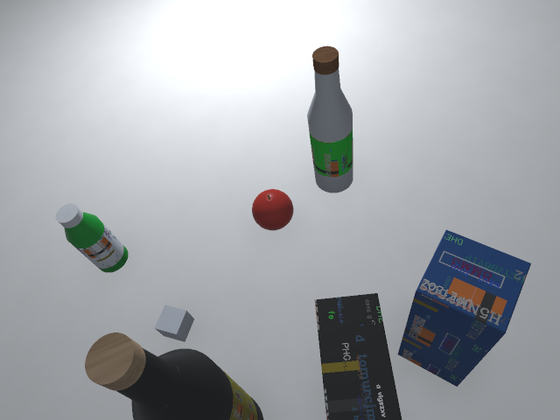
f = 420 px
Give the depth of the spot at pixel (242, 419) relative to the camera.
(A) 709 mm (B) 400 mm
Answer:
B
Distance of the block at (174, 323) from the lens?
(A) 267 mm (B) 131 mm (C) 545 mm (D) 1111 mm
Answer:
C
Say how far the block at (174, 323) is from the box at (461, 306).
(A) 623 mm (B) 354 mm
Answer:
B
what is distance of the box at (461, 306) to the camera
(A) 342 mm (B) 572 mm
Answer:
A
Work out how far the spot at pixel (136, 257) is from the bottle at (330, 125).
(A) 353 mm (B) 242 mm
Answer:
A
